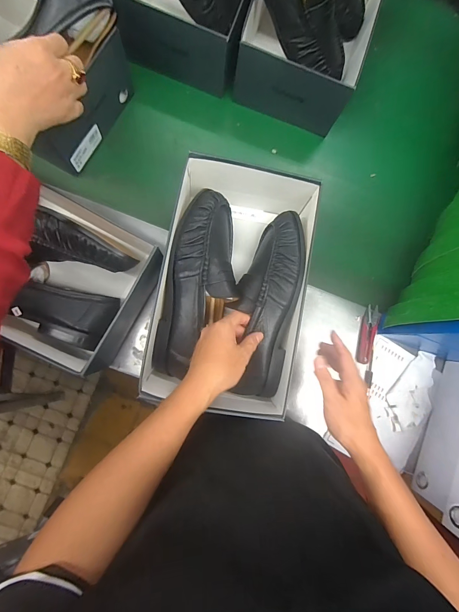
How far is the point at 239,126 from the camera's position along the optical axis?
0.574 m

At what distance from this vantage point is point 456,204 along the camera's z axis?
0.478 meters

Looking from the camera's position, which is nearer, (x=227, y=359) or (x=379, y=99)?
(x=227, y=359)

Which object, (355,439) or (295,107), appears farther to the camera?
(295,107)

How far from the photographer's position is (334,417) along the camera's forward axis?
367mm

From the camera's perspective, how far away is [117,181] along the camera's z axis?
535 millimetres

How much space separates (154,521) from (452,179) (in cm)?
70.5

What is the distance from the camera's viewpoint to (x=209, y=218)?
43.1 cm

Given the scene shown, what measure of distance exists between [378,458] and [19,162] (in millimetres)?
516

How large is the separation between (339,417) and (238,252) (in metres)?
0.301

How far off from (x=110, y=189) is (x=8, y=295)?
278mm

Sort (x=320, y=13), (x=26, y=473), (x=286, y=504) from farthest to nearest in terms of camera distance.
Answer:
(x=26, y=473) → (x=320, y=13) → (x=286, y=504)

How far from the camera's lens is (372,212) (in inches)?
22.80

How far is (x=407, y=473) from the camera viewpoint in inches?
20.26

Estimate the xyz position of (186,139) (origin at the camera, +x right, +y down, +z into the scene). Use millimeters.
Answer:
(-78, -304, 554)

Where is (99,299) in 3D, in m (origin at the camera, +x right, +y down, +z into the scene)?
(-0.196, -0.009, 0.458)

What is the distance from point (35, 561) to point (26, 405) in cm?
118.9

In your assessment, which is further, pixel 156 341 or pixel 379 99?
pixel 379 99

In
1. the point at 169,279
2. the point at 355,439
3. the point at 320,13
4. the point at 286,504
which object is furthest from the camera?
the point at 320,13

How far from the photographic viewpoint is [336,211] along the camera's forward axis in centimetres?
58.5

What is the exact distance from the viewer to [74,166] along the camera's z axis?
50.3 cm

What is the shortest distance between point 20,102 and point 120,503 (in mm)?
415

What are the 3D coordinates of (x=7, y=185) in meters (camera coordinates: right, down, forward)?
(-0.229, -0.124, 0.315)
